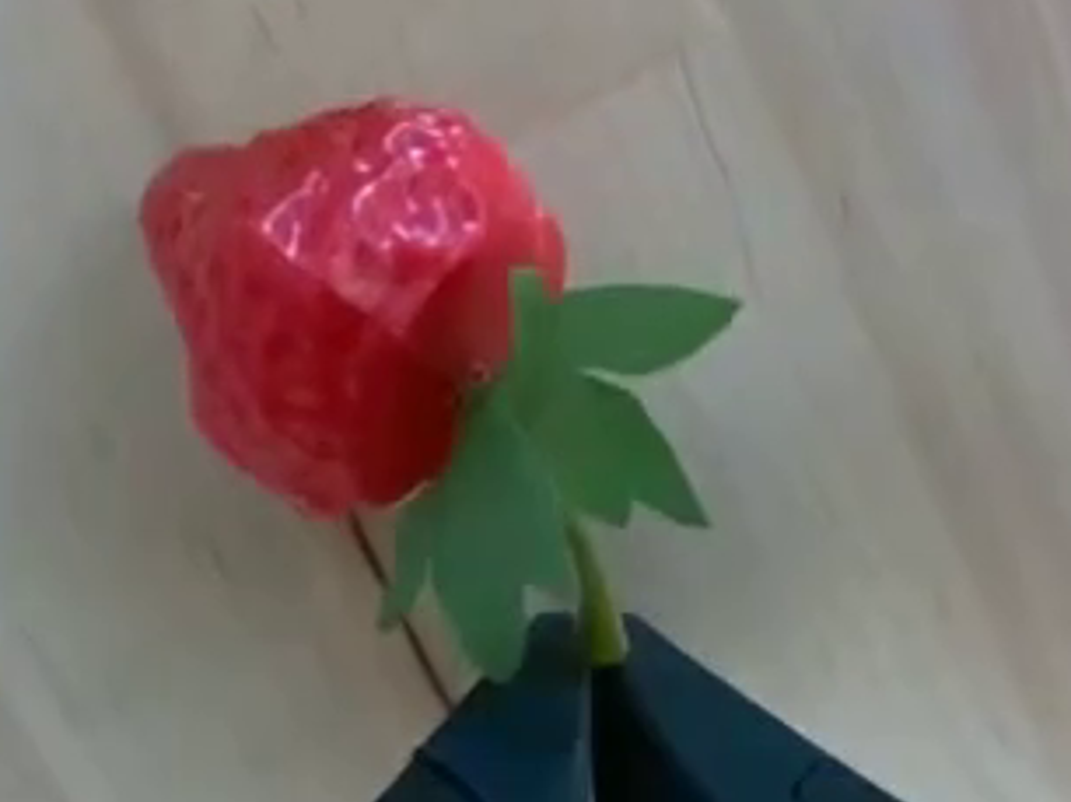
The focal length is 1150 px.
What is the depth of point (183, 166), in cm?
9.8
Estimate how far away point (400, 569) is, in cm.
10.8
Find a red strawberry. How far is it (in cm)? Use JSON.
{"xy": [341, 236], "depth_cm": 8.5}
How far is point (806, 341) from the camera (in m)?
0.10
